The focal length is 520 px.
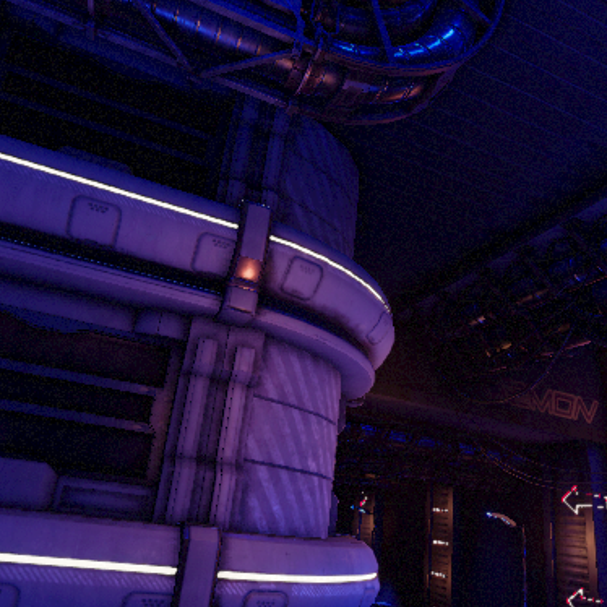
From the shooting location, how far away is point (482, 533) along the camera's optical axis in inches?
1033

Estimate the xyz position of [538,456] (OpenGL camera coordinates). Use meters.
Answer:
(10.75, -7.11, -23.52)

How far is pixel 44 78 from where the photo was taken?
28.5 feet

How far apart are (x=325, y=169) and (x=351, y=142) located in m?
1.40

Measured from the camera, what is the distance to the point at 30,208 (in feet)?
22.5

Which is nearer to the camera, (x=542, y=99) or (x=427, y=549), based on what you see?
(x=542, y=99)

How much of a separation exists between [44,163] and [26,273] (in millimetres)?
1505

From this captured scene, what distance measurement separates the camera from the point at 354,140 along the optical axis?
11366 mm

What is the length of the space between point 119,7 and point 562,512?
77.9 ft

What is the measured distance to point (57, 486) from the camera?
6670 mm

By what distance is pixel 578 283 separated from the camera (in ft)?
44.0

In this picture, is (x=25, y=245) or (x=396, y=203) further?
(x=396, y=203)

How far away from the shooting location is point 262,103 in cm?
971

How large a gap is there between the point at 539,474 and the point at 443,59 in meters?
22.1

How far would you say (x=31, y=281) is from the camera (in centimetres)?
742

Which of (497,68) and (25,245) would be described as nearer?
(25,245)

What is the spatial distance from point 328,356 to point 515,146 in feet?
19.8

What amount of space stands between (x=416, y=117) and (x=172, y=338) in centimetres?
655

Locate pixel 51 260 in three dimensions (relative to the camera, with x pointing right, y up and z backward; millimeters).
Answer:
(-3351, 547, -6909)

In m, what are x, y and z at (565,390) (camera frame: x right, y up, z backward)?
(10.84, -3.66, -21.39)

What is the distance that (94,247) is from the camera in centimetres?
727

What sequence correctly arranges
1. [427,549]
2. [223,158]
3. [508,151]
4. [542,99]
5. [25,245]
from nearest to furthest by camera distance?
[25,245] → [223,158] → [542,99] → [508,151] → [427,549]

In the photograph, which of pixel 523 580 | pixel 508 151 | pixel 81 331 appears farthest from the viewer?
pixel 523 580
